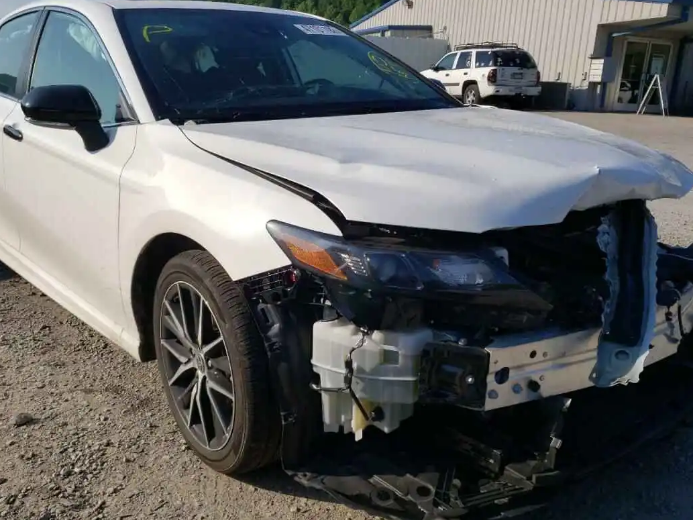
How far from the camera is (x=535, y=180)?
6.90 feet

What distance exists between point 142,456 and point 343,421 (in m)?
1.03

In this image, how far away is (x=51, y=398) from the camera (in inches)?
123

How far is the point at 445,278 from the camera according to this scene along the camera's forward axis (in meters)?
1.97

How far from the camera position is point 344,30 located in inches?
158

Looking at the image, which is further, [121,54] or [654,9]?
[654,9]

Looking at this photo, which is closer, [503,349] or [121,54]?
[503,349]

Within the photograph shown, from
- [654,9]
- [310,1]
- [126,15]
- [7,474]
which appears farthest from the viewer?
[310,1]

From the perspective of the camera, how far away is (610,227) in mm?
2364

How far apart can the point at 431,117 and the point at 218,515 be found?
182 cm

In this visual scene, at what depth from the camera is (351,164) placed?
2212mm

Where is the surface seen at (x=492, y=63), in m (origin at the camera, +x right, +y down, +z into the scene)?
(4.32, -5.82, 21.25)

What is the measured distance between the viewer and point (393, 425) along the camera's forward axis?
2.02 m

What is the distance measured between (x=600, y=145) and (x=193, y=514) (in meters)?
1.90

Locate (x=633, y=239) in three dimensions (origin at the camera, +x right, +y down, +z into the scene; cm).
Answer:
(94, -7, 237)

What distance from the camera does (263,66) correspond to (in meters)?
3.26

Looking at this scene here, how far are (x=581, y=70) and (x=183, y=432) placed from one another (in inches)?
939

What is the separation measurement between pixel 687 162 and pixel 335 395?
996cm

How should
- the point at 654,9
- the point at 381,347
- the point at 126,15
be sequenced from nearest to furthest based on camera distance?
the point at 381,347, the point at 126,15, the point at 654,9

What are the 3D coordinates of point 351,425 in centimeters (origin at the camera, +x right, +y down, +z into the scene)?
(1, 49, 209)

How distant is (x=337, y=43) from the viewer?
12.2ft

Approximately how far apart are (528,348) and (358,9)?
241 feet
